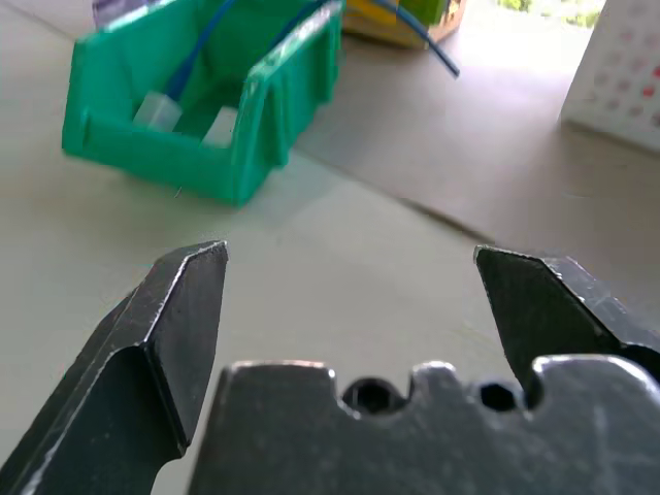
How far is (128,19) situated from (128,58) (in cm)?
2.5

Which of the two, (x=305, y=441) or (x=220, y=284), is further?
(x=220, y=284)

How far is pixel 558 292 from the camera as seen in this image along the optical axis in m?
0.071

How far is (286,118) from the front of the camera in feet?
0.809

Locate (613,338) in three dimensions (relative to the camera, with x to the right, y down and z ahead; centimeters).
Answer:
(4.3, 1.3, 6.0)

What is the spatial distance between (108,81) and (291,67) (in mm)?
111

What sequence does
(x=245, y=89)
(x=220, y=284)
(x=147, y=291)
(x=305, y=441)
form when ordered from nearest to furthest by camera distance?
(x=305, y=441), (x=147, y=291), (x=220, y=284), (x=245, y=89)

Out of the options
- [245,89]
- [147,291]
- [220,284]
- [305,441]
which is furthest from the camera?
[245,89]

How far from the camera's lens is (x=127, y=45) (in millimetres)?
255

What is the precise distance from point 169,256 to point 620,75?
32.7 centimetres

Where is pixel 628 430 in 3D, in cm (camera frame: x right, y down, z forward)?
(3.6, 2.1, 4.8)

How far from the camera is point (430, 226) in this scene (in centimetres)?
25.4

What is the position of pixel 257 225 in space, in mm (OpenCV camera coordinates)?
(-40, -15, 253)

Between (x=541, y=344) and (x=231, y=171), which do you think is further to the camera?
(x=231, y=171)

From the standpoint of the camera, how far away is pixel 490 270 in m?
0.098

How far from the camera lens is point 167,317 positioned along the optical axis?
66 millimetres

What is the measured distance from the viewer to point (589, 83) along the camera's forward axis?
0.946 ft

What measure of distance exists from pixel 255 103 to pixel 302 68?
0.203 ft

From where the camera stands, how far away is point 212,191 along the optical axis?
0.774 feet

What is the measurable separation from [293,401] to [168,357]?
0.081 feet

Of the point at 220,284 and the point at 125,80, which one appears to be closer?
the point at 220,284

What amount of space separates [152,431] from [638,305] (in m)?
0.244

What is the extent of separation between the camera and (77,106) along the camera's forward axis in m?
0.227
